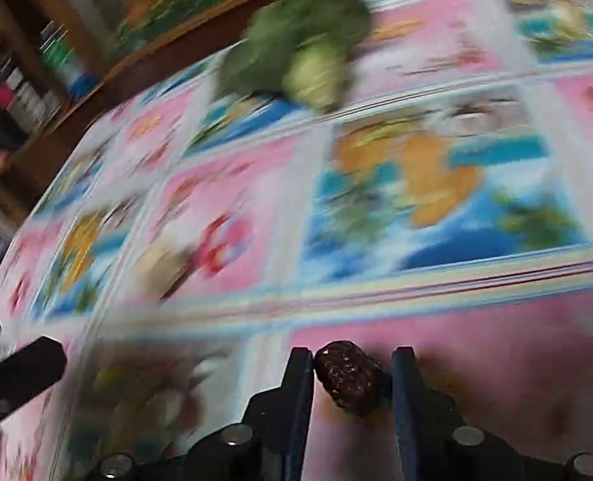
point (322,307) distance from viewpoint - 16.8 cm.
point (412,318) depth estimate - 14.5 cm.
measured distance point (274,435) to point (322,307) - 9.0 cm.
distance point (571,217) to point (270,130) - 21.8 cm.
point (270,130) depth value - 29.4 cm.
